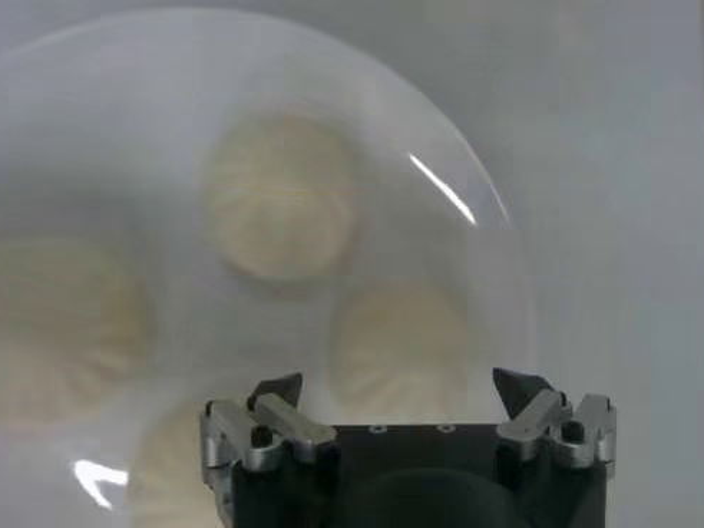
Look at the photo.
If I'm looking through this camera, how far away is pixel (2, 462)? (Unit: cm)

21 cm.

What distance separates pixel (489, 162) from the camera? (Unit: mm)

293 mm.

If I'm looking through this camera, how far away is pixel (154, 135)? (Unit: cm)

23 cm.

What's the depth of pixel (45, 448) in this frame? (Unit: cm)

21 cm.

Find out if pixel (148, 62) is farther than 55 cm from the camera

No.

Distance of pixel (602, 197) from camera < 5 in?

No.

